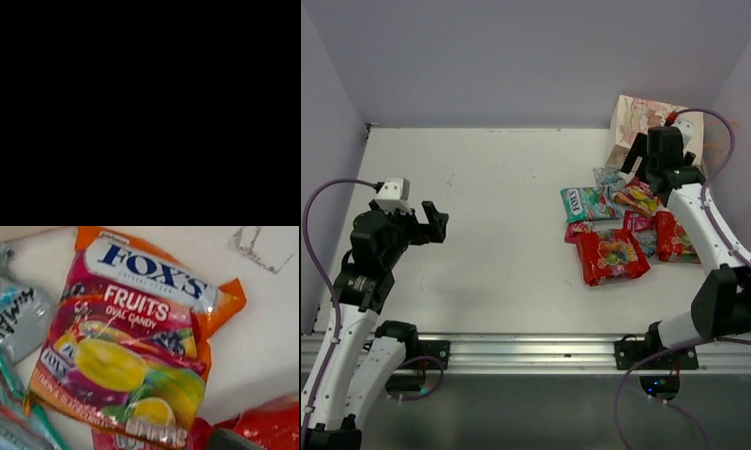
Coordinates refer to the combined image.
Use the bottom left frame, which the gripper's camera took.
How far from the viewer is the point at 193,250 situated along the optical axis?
0.357 meters

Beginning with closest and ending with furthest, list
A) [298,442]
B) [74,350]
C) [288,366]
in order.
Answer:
[298,442] → [74,350] → [288,366]

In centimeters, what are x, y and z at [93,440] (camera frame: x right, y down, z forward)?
(-4.2, 7.8, 33.0)

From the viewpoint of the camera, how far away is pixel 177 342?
300 millimetres

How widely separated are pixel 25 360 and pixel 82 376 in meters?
0.062

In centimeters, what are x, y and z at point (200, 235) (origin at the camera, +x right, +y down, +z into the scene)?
(3.7, -7.7, 35.9)

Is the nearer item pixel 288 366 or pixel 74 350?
pixel 74 350

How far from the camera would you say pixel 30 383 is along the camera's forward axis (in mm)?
309

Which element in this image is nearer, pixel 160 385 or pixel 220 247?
pixel 160 385

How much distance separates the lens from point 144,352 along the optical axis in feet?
0.983

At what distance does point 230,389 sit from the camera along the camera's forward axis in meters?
0.342

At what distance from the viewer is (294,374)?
0.346 m

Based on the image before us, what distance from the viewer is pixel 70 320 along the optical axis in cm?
30.8

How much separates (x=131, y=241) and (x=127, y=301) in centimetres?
6.0

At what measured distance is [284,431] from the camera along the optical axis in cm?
27.8

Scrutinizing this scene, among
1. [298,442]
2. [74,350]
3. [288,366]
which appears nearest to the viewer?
[298,442]

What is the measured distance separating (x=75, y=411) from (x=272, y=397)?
147 mm

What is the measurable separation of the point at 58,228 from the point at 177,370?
0.500 ft

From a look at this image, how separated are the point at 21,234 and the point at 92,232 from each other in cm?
5.9

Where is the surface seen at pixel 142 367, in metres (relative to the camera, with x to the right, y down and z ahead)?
(-0.005, 0.020, 0.296)

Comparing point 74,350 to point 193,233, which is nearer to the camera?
point 74,350

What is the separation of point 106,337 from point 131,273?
46 mm

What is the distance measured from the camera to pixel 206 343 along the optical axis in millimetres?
311
